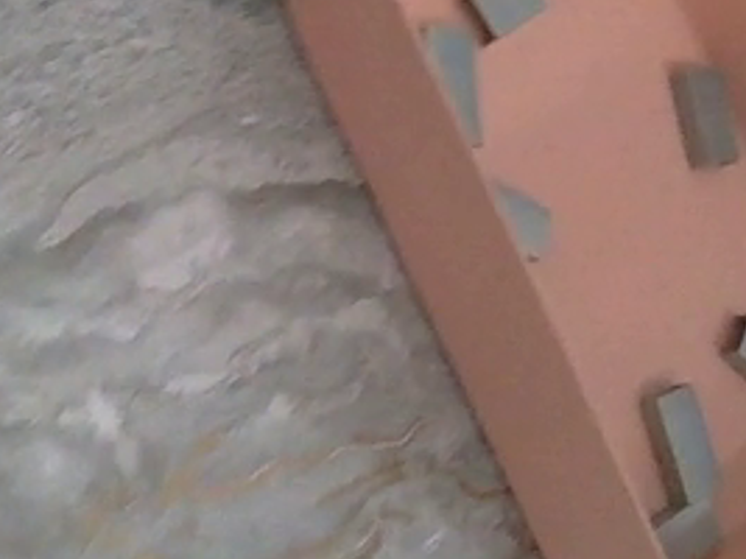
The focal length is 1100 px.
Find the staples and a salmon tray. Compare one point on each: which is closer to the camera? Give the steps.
Staples: pixel (702, 113), depth ~ 27.8 cm
Salmon tray: pixel (440, 280), depth ~ 22.3 cm
Depths: 22.3 < 27.8
Closer to the camera: salmon tray
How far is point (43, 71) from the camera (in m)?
0.206
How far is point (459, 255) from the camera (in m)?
0.211
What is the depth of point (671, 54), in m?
0.284
